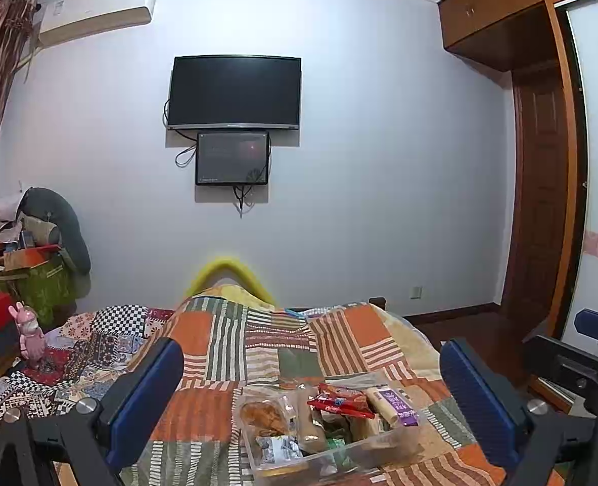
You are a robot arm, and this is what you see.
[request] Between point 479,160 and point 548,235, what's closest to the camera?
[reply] point 548,235
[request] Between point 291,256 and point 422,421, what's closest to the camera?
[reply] point 422,421
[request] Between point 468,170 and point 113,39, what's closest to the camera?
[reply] point 113,39
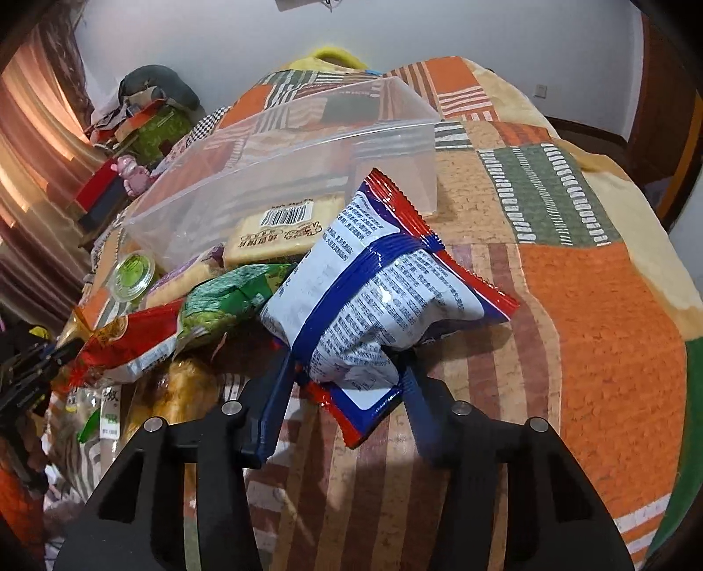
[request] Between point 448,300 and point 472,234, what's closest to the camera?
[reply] point 448,300
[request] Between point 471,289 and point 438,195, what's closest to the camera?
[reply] point 471,289
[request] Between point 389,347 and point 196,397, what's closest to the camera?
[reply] point 389,347
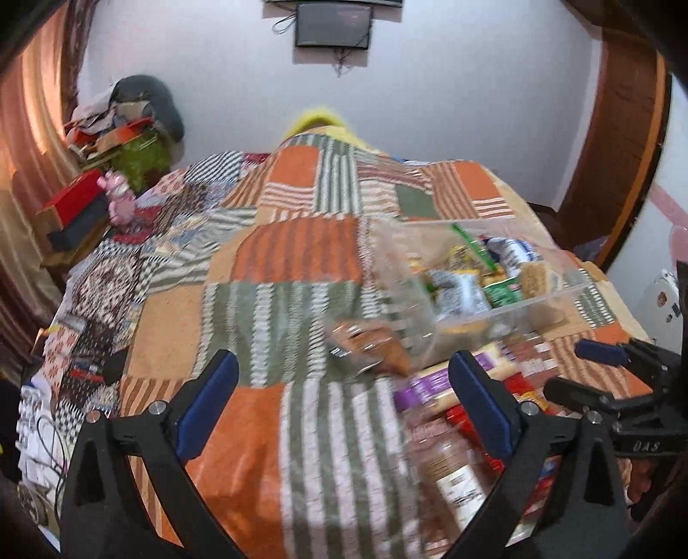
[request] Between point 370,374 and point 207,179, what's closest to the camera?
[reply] point 370,374
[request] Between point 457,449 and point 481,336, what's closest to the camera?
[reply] point 457,449
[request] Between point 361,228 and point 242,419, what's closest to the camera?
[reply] point 242,419
